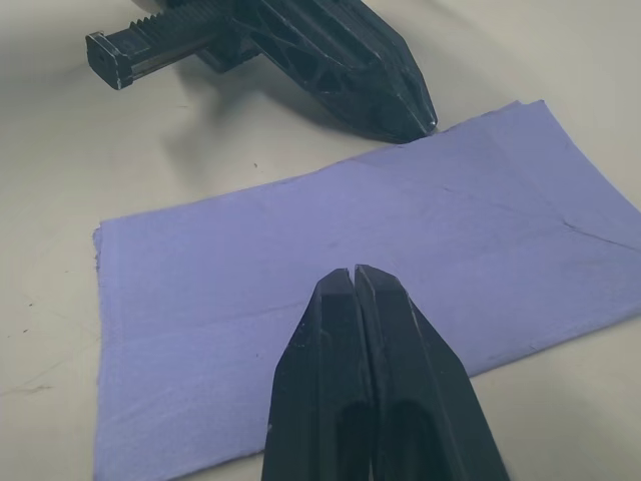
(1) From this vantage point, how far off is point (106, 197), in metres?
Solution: roughly 0.127 m
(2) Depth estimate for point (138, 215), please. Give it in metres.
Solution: roughly 0.121 m
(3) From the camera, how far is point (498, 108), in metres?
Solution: roughly 0.147 m
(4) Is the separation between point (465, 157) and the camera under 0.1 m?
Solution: no
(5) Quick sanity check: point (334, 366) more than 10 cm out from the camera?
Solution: no
